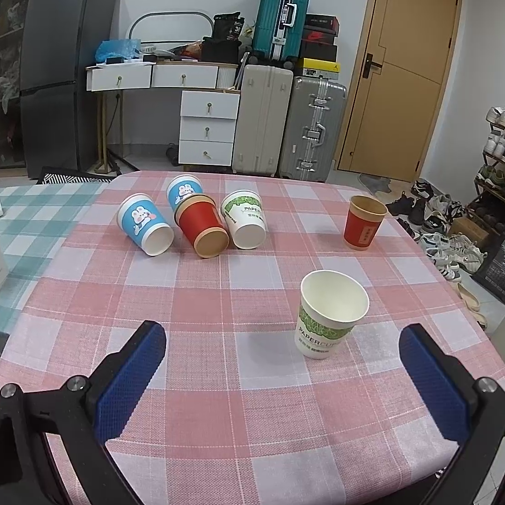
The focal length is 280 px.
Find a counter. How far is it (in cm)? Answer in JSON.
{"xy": [207, 394], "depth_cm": 24.8}
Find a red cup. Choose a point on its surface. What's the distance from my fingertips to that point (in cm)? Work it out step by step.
Where the fingertips would meet: pixel (281, 316), depth: about 13.1 cm
Red cup: pixel (364, 225), depth: about 48.6 cm
Forward = object depth - fingertip depth = 48.6 - 13.1 = 35.5 cm
Right of the fingertips: about 14.5 cm
Down from the fingertips: about -6.6 cm
Total distance = sqrt(forward^2 + right^2 + down^2) = sqrt(35.5^2 + 14.5^2 + (-6.6)^2) = 38.9 cm
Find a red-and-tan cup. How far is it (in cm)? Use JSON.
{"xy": [203, 230], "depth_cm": 40.2}
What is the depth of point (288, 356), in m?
0.31
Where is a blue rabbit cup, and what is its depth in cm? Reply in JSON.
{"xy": [145, 225], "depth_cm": 37.8}
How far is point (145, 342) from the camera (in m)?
0.09
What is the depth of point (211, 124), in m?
1.60
